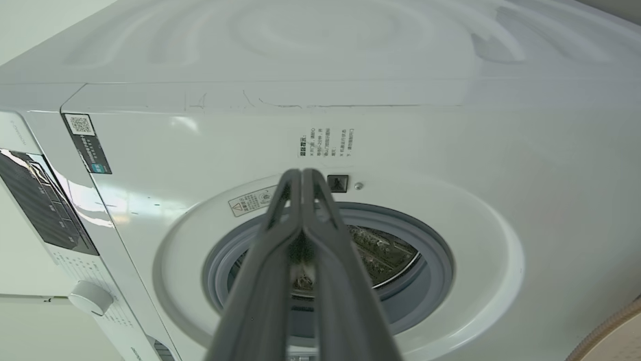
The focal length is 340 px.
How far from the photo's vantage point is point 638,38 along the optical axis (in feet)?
1.53

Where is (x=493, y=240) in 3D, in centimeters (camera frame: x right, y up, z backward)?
(21.3, -7.3, -43.5)

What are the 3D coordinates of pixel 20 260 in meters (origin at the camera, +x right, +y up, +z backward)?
(-1.198, -0.324, -1.275)

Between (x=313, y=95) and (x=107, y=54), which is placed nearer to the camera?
(x=313, y=95)

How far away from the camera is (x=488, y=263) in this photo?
18.38 inches

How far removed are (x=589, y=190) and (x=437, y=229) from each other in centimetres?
15.7

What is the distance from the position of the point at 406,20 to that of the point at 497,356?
1.900 feet

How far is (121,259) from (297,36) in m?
0.35

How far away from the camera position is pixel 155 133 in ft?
0.94

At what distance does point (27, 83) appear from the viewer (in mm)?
300

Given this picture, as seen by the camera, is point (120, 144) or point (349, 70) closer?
point (120, 144)

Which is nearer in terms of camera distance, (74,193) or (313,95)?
(313,95)

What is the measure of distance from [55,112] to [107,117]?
4.6 cm

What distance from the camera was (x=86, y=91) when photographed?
0.953 feet

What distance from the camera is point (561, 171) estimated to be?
1.120ft

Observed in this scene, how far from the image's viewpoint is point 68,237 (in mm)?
387

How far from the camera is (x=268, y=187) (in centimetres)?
36.1

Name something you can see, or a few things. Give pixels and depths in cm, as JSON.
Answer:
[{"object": "basket", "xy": [635, 355], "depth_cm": 46.8}]
